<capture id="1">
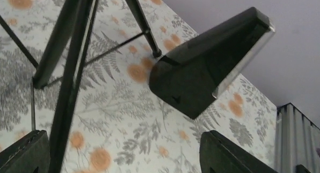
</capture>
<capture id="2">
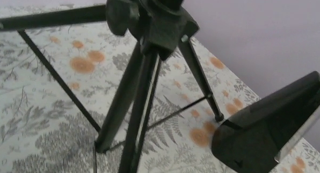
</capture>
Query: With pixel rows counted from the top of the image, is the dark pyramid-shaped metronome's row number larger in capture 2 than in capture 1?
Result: yes
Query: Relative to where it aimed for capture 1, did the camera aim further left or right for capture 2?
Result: left
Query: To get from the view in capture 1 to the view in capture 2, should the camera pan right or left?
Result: left
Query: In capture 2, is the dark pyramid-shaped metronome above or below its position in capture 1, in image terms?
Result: below
